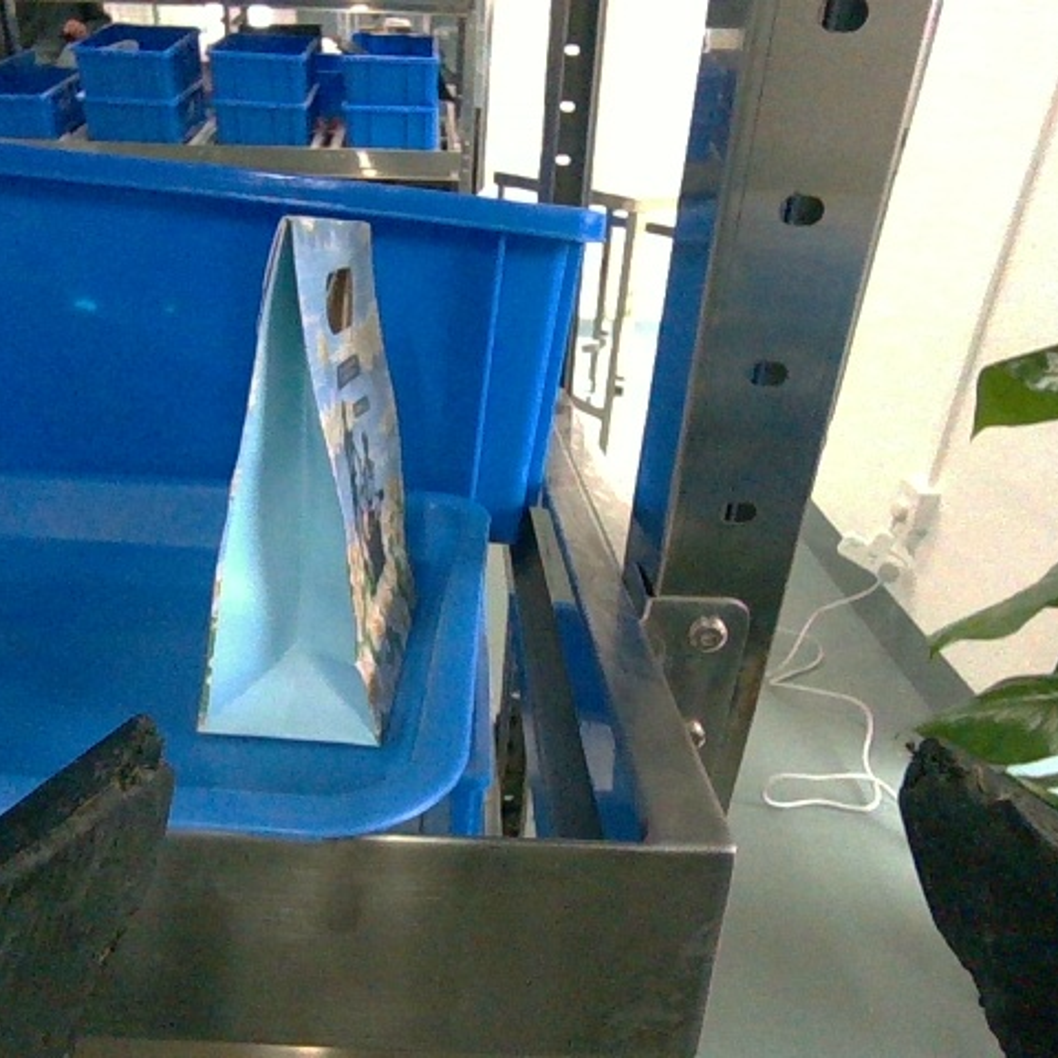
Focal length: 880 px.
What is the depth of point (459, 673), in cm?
26.7
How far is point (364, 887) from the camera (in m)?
0.205
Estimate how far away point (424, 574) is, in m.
0.400
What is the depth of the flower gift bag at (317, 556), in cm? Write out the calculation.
Physical span ~ 17.4 cm
Opposite edges: (298, 737), (355, 223)
Span in the image = sqrt((355 - 298)**2 + (737 - 223)**2) = 517 px
Depth = focal length * physical span / span in the image = 880 * 17.4 / 517 = 29.6 cm
